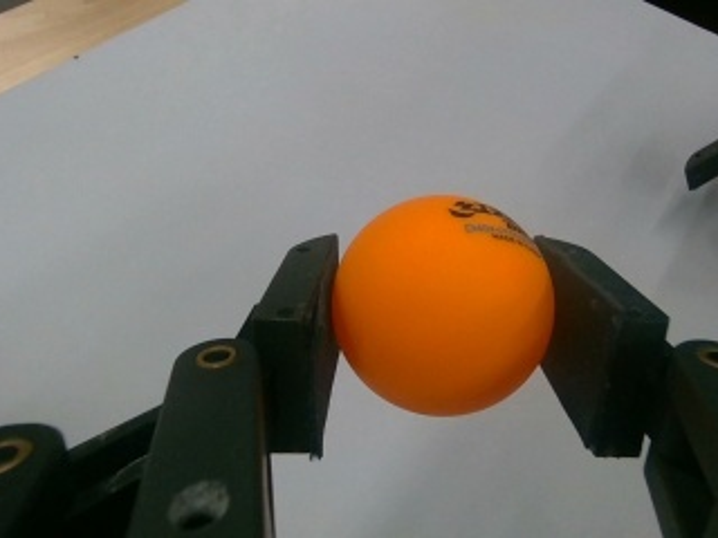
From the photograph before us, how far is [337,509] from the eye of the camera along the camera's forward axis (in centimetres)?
20.5

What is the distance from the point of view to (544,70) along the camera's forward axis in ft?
1.212

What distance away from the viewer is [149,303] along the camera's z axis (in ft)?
0.808

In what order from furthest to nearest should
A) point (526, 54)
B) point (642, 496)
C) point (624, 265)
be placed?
point (526, 54)
point (624, 265)
point (642, 496)

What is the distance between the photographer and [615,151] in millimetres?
331

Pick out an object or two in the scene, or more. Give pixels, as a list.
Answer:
- orange ping-pong ball (440, 303)

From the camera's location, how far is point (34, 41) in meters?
0.370

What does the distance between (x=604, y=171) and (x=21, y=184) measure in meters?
0.356

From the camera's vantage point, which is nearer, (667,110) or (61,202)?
(61,202)

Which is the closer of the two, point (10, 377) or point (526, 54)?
point (10, 377)

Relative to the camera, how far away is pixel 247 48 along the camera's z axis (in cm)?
35.2

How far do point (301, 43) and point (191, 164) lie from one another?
0.444ft

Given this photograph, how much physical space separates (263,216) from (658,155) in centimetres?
27.6

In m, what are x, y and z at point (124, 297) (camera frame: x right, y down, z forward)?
(-0.116, 0.014, 0.247)

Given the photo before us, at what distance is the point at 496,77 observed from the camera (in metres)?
0.361

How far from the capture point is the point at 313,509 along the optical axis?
0.204 metres

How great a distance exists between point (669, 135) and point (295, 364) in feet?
1.237

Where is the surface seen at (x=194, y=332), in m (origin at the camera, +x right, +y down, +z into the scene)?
(-0.079, 0.031, 0.240)
